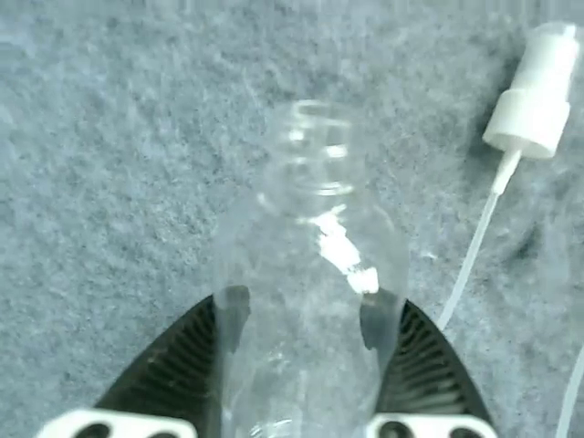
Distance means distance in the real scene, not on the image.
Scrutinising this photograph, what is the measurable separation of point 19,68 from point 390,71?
0.128 metres

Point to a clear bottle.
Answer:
(315, 274)

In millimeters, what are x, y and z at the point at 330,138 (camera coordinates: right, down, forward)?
(9, -28, 141)

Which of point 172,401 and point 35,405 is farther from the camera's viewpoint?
point 35,405

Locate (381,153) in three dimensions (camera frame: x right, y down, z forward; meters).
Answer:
(0.029, -0.024, 0.152)

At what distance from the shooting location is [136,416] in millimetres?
75

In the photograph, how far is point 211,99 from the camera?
5.69 inches

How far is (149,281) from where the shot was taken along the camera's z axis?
0.148 metres

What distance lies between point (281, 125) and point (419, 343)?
8.6cm

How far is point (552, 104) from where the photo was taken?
13.6cm

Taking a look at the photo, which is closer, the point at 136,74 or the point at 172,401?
the point at 172,401

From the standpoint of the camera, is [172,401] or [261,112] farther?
[261,112]

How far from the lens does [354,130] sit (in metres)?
0.148

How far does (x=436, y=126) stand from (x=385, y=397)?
10.1 centimetres

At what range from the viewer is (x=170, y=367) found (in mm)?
90

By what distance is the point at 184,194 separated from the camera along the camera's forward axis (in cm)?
14.6

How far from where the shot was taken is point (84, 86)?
14.0 cm
